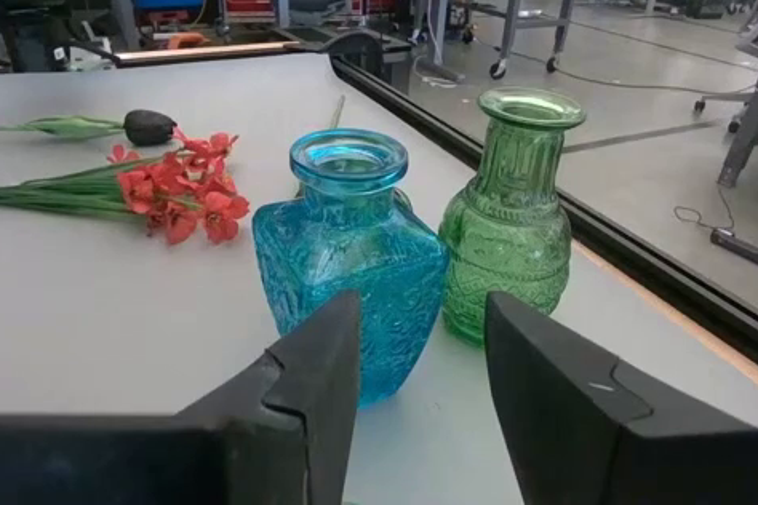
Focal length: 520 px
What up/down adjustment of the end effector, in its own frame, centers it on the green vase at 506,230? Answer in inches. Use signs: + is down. +1.5
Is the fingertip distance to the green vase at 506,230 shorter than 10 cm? No
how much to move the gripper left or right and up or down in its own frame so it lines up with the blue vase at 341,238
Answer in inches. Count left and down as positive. (+1.0, +0.8)
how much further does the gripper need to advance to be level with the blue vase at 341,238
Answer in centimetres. 8.7
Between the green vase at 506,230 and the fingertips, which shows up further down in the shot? The fingertips
